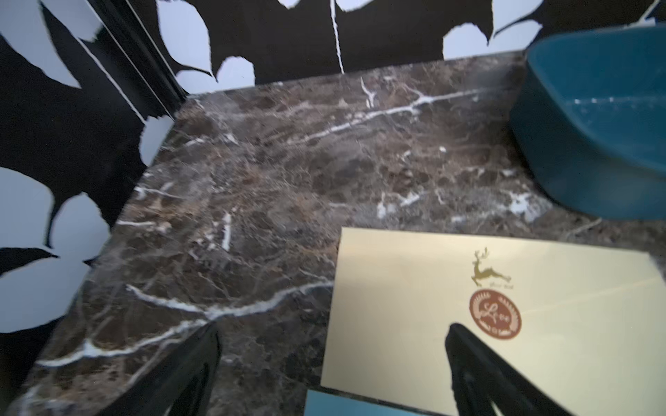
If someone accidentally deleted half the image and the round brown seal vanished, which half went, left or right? Right.
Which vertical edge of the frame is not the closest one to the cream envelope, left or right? Left.
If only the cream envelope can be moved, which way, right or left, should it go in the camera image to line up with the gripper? Left.
